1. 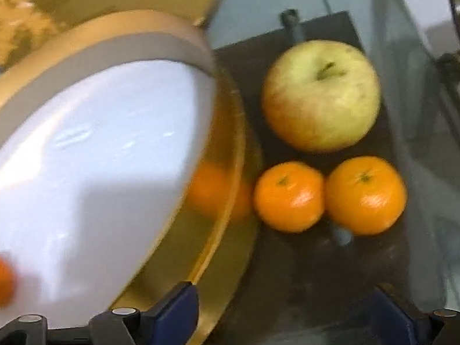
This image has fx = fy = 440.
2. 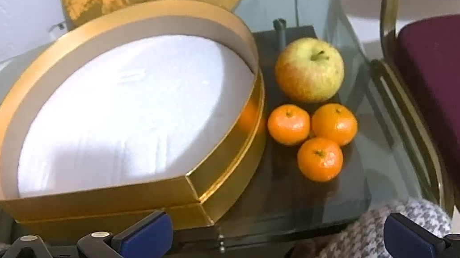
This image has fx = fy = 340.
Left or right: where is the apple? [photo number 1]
right

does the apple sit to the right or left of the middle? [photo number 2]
right

